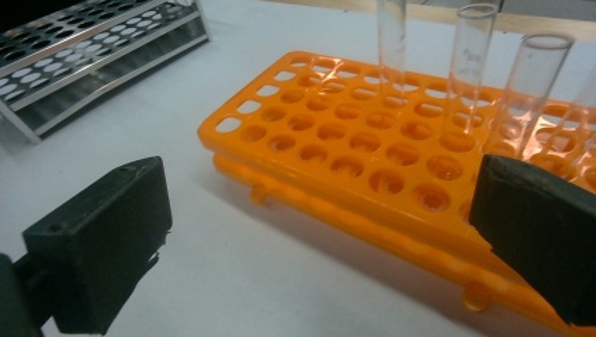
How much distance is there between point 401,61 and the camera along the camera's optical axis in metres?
0.180

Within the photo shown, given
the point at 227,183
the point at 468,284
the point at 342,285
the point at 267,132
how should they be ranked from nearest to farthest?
the point at 468,284 → the point at 342,285 → the point at 267,132 → the point at 227,183

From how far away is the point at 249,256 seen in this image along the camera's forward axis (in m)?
0.193

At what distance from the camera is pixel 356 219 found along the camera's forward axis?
17.2 cm

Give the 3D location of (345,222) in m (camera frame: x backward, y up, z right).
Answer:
(-0.176, -0.031, 0.028)

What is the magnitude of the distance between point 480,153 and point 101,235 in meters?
0.170

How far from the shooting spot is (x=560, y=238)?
0.063 meters

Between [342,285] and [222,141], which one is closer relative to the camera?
[342,285]

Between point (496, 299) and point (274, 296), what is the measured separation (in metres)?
0.112

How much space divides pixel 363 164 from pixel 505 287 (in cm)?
8.5

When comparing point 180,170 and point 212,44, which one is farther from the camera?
point 212,44

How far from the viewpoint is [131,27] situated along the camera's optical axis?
0.357 m

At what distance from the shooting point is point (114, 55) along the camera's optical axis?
1.085 feet

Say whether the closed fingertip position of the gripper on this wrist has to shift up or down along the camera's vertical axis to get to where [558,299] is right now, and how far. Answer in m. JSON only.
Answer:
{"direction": "down", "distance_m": 0.022}

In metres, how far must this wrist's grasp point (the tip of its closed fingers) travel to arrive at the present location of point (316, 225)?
0.095

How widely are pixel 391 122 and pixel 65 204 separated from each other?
168mm

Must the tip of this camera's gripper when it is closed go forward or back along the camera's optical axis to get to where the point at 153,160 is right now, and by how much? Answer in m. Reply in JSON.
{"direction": "back", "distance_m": 0.030}

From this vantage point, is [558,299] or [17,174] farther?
[17,174]

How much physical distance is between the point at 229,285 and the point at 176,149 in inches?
5.67

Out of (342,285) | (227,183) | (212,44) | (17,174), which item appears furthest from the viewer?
(212,44)

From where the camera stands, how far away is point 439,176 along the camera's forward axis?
0.516 feet

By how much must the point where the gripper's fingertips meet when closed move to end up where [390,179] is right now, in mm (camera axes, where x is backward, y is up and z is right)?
(-48, 1, 40)

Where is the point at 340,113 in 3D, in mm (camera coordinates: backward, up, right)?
(-205, 37, 29)

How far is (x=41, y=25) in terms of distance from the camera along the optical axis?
329 mm

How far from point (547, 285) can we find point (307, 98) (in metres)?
0.173

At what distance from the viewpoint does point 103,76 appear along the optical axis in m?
0.336

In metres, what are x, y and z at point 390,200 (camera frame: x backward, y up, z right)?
(-0.149, -0.016, 0.045)
